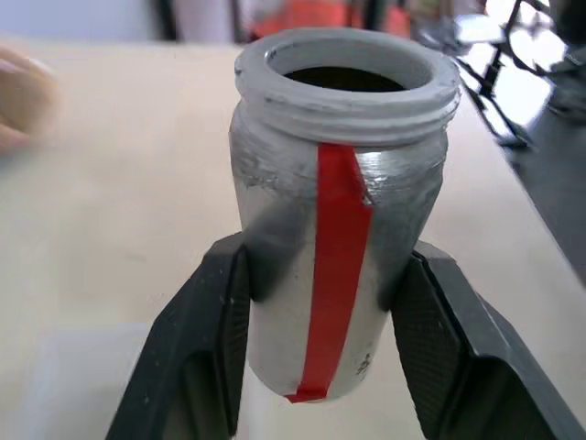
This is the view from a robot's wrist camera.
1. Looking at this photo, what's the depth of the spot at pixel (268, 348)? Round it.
~10 cm
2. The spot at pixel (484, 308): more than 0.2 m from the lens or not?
No
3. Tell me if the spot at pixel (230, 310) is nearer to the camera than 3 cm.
No
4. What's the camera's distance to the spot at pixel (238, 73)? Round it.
~7 cm
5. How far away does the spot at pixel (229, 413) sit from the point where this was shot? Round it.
~7 cm
